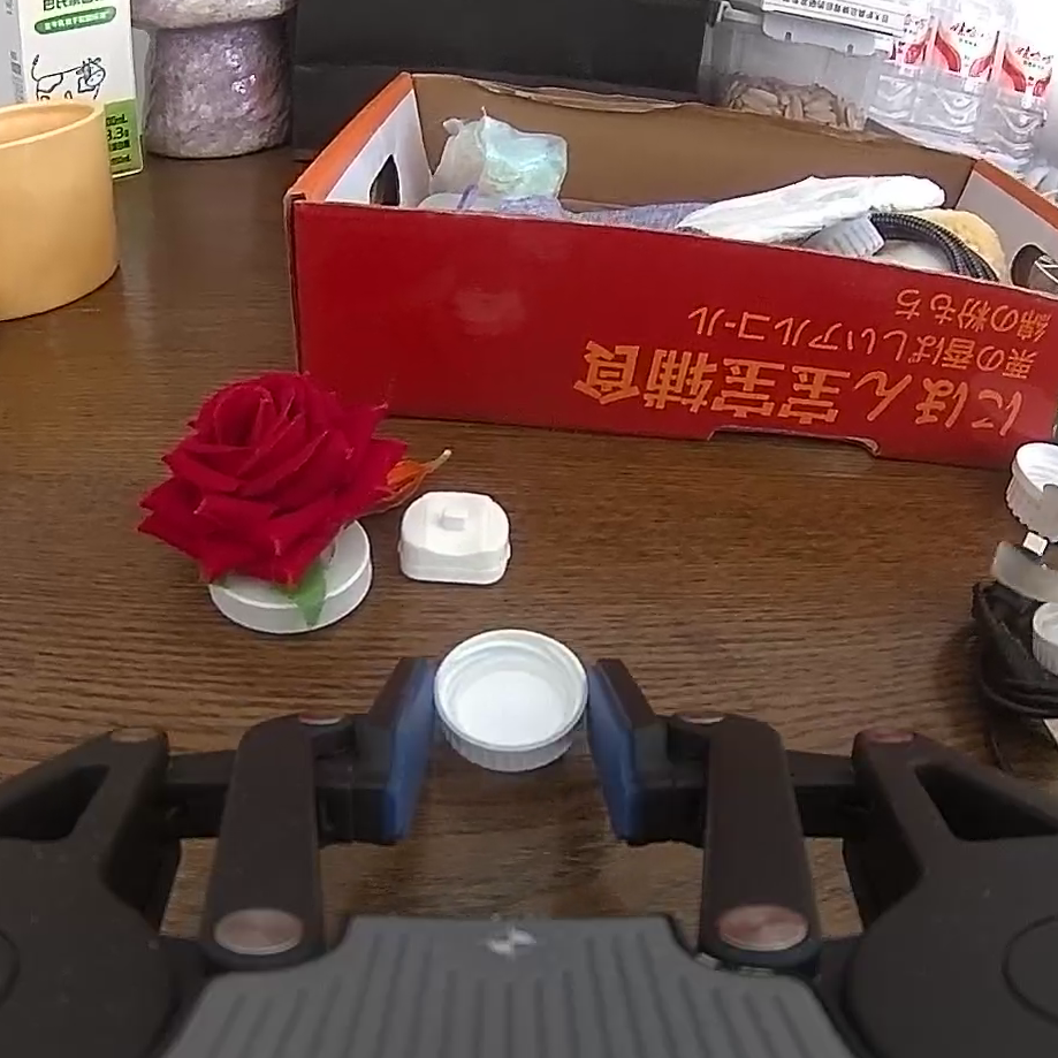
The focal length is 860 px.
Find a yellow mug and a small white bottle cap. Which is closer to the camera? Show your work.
Yellow mug: at (7, 230), depth ≈ 29.5 cm
Small white bottle cap: at (511, 714), depth ≈ 15.5 cm
Compare the depths: 15.5 < 29.5
Closer to the camera: small white bottle cap
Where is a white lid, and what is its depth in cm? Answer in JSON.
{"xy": [246, 606], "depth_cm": 18.8}
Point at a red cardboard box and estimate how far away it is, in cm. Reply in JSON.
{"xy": [748, 356], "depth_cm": 25.3}
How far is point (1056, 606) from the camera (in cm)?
18.5
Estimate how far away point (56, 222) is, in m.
0.31
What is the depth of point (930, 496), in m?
0.26
